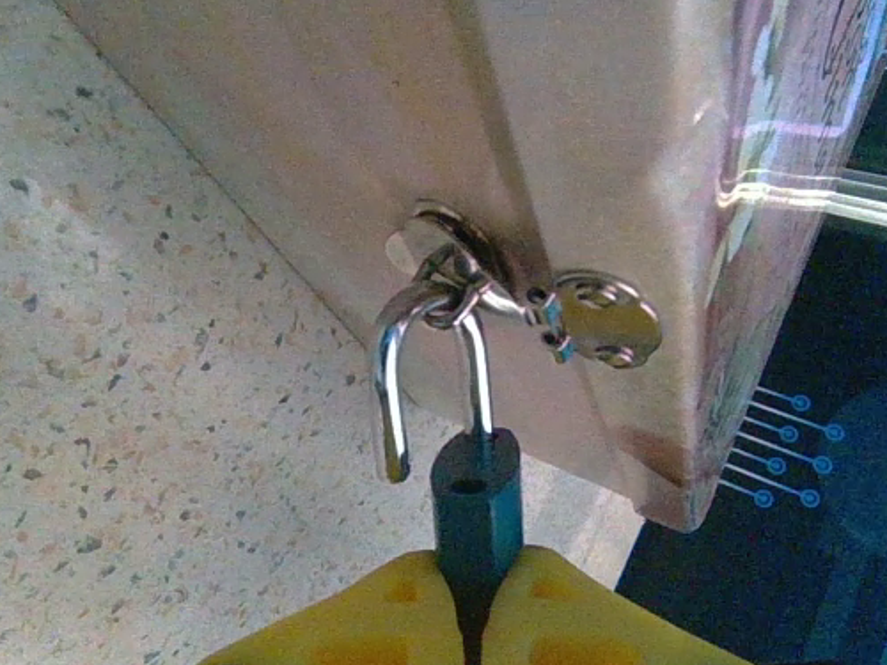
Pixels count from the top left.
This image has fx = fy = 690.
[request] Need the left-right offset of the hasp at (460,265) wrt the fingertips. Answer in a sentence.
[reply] That's 0.2 centimeters left.
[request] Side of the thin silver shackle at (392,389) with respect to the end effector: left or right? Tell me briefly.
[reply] Left, no doubt.
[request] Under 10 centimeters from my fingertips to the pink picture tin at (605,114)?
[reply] Yes
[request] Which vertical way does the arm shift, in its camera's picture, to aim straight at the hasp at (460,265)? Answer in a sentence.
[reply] It's up.
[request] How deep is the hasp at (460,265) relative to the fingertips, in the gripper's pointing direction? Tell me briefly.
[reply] Roughly 1.6 centimeters ahead of the tips.
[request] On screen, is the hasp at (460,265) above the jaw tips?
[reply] Yes.
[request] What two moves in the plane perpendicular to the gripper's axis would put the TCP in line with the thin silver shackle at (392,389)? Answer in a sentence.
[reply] Shift 1.0 centimeters left and 2.8 centimeters up.
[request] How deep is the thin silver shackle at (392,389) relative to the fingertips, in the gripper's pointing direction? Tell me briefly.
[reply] Roughly 0.7 centimeters.
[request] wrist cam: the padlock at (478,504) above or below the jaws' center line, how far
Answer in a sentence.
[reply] Nudge it 1.9 centimeters up.
